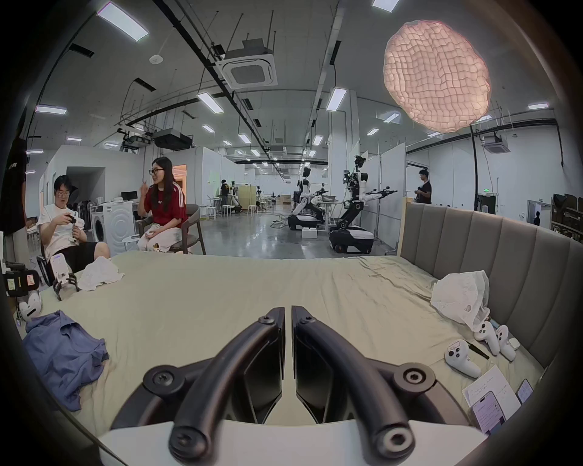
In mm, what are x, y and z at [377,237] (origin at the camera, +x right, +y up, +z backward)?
(1744, -73, -3229)

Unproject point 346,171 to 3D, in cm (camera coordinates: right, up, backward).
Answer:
(181.7, 208.2, -535.2)

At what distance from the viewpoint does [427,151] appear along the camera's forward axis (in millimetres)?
5548

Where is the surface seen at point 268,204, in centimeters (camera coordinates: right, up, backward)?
(-95.5, 115.5, -686.5)

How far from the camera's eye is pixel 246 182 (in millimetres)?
7001

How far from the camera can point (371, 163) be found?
3.377 metres

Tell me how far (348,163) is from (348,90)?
9.188 feet

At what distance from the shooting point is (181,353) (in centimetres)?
28.5

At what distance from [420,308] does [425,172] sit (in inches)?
164.62

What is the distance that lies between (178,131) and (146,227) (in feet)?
19.635

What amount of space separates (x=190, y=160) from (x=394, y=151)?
6964 mm

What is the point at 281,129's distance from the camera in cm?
678.9

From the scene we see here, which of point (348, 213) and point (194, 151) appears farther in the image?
point (194, 151)

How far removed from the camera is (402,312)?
451mm

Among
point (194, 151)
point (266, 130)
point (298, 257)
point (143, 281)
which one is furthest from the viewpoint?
point (266, 130)

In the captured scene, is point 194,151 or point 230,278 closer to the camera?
point 230,278

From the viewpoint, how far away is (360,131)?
5.859 m

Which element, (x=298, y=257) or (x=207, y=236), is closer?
(x=298, y=257)

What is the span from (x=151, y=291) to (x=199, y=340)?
358 millimetres

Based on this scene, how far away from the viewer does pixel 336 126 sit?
520.2 cm

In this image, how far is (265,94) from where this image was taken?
5.113 meters

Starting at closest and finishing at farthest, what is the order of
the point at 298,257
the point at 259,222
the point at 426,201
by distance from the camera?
the point at 298,257 → the point at 426,201 → the point at 259,222

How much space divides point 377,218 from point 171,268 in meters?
3.443
